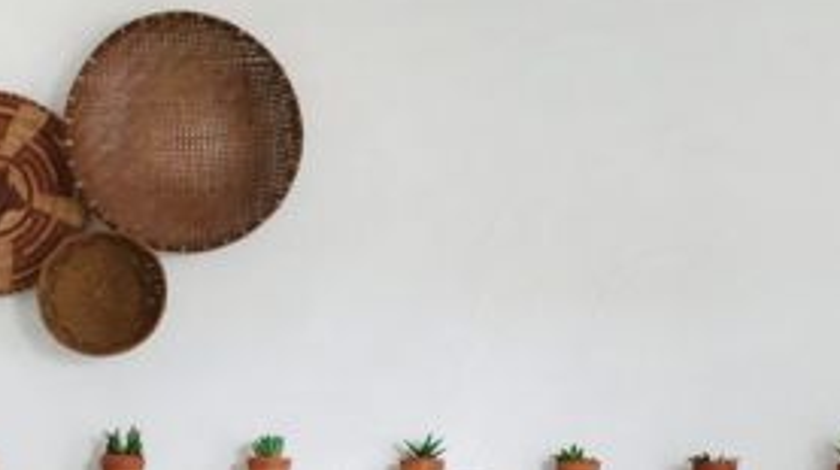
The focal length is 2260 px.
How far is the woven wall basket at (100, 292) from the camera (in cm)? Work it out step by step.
Opposite edges: (34, 293), (167, 292)
Actual span ~ 21.6 cm
Span in pixels = sqrt((167 - 34)**2 + (293 - 292)**2) = 133 px
Depth = focal length * actual span / span in pixels = 2260 * 21.6 / 133 = 367.0 cm
